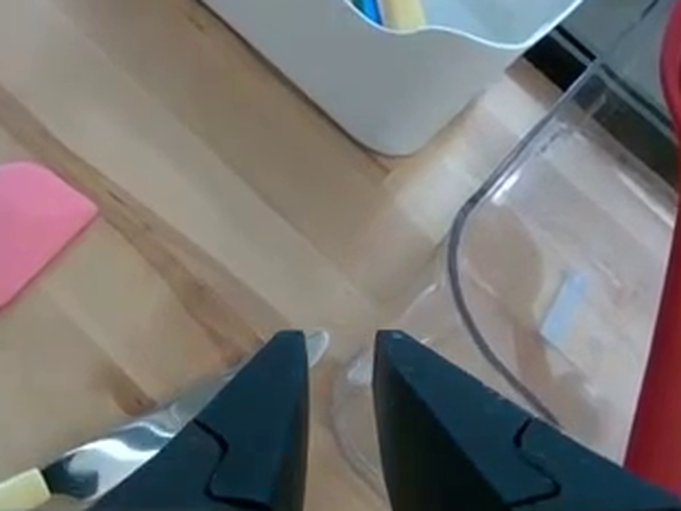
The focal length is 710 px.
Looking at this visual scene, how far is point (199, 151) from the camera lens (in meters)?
0.281

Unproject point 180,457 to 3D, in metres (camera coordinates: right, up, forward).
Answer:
(-0.015, -0.019, 0.067)

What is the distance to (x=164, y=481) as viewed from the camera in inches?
2.44

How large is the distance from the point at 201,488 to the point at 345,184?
9.70 inches

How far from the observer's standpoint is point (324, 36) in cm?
28.2

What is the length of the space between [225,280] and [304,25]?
10.9 cm

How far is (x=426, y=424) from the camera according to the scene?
0.083 metres

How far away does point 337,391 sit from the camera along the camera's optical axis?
0.257 meters

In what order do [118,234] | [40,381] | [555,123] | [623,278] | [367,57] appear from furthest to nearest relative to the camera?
[555,123], [623,278], [367,57], [118,234], [40,381]

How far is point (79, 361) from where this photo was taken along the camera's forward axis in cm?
22.5

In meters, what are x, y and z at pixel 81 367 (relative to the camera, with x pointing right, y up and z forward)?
(-0.084, -0.036, 0.224)

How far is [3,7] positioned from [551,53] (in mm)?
268

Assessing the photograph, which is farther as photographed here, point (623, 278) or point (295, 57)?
point (623, 278)

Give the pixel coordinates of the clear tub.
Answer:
(579,319)

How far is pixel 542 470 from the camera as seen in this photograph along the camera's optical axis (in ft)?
0.219

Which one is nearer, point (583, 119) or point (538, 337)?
point (538, 337)

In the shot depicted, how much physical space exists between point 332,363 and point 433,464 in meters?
0.180

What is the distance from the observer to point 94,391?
0.222 meters
